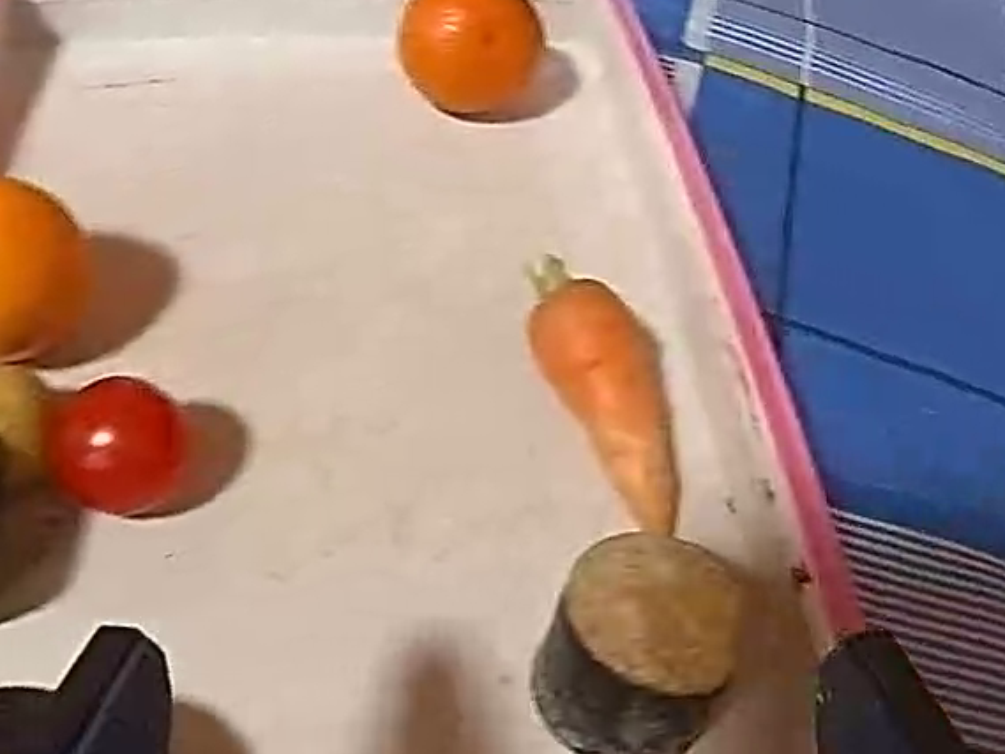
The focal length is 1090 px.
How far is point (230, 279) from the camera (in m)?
0.248
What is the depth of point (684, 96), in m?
0.326
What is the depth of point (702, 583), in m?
0.176
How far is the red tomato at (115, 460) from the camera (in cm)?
20.2
